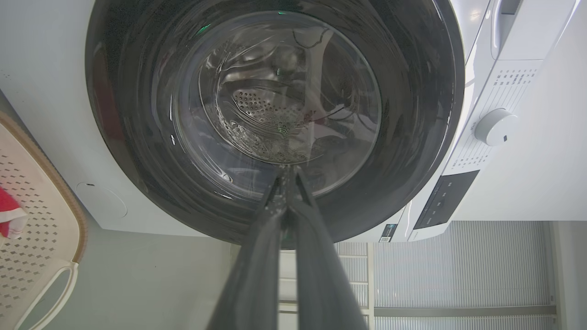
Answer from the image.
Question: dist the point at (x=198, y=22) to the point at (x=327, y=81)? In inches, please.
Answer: That's roughly 7 inches.

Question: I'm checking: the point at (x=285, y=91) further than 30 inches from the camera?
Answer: no

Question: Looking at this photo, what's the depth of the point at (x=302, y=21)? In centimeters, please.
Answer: I'd estimate 27 centimeters.

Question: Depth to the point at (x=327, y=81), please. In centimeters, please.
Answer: Approximately 34 centimeters.

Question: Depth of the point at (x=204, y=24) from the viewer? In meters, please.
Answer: I'd say 0.27 meters.

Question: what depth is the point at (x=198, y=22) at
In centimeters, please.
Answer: Looks like 27 centimeters.

